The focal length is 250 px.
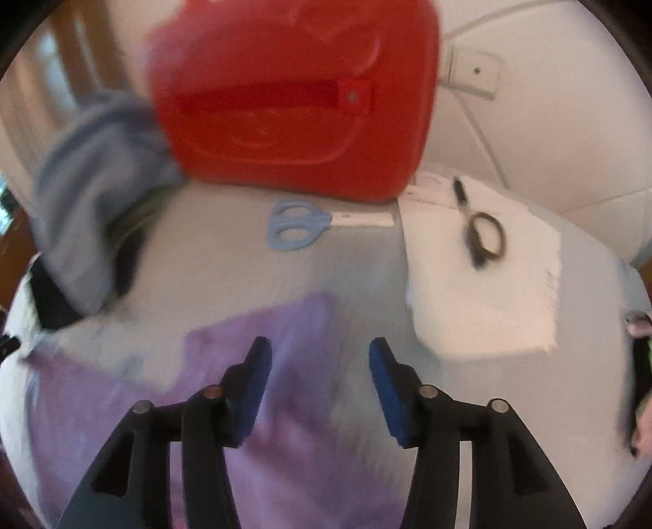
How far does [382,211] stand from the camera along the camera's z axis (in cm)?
25.0

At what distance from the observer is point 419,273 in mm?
210

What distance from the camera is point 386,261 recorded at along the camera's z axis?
0.723 ft

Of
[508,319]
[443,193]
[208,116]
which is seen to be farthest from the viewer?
[443,193]

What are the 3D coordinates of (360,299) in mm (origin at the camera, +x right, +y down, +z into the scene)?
(31, 20, 203)

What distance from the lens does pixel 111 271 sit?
7.84 inches

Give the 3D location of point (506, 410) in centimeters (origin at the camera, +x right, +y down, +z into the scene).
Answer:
(6.6, 4.9, 6.2)

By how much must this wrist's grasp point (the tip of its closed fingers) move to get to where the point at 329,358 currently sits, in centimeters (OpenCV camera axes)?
(0.5, 2.5, 5.0)

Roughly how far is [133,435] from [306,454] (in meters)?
0.128

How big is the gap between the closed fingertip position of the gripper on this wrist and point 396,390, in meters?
0.053

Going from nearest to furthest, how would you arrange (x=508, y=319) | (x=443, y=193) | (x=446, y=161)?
1. (x=508, y=319)
2. (x=443, y=193)
3. (x=446, y=161)

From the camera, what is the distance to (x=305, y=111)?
180mm

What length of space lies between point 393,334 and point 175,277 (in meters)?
0.214

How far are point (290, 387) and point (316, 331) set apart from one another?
4.7 centimetres

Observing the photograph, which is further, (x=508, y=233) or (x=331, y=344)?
(x=508, y=233)

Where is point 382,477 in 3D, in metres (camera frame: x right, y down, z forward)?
(0.042, 0.140, 0.130)

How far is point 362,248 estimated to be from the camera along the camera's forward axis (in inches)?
9.03

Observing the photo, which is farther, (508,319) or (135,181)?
(135,181)

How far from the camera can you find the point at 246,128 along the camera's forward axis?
0.690ft

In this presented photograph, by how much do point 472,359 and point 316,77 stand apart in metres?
0.254

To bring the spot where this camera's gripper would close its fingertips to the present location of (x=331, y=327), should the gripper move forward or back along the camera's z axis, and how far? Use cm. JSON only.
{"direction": "forward", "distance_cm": 6.3}

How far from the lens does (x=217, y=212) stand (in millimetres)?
270

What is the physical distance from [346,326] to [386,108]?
175 millimetres

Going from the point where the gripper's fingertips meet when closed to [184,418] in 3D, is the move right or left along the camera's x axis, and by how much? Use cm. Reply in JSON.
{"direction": "left", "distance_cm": 4.5}

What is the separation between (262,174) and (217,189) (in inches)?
2.95

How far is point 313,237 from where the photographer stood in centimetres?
23.9

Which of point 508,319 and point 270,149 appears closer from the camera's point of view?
point 508,319
